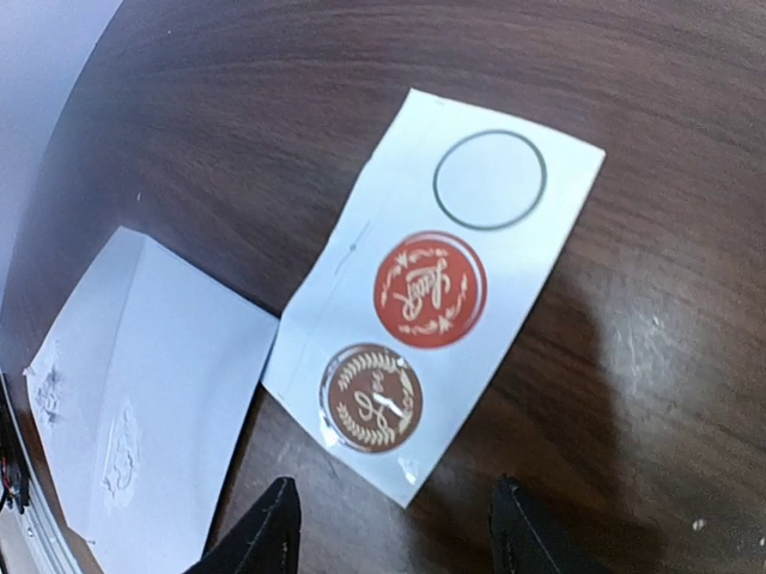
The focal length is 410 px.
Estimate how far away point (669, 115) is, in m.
0.089
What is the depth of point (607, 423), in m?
0.086
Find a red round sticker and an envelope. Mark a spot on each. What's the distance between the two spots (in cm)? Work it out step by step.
Red round sticker: pixel (432, 278), depth ≈ 11.3 cm
Envelope: pixel (147, 365), depth ≈ 16.6 cm
Offset in the image plane ≈ 13.2 cm
Depth offset = 16.6 - 11.3 = 5.3 cm
Straight-line distance = √(offset in the image plane² + depth offset²) = √(13.2² + 5.3²) = 14.2 cm
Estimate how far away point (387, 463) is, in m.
0.110
